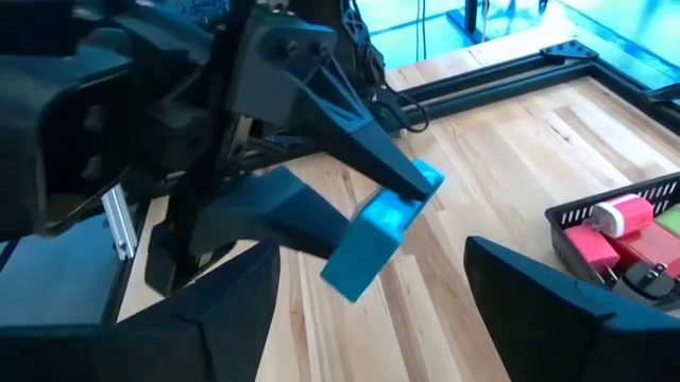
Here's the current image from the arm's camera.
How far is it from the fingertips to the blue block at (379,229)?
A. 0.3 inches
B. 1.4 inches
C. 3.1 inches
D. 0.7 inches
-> A
